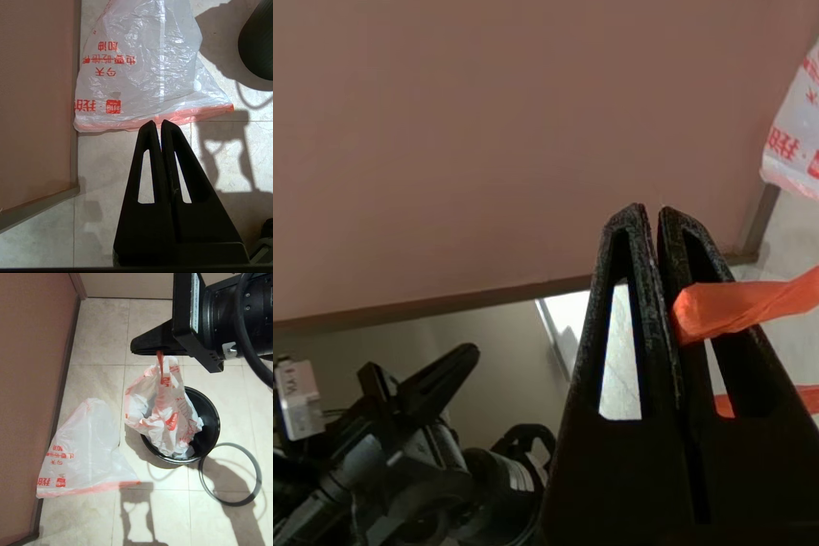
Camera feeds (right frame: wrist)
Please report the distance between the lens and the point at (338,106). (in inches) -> 21 in, roughly.
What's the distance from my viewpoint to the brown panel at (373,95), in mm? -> It's roughly 549 mm from the lens.
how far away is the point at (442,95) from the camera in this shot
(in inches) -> 23 in.
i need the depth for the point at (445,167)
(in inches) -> 24 in or so.
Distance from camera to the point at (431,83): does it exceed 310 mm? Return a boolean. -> True
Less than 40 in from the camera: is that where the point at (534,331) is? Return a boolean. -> False
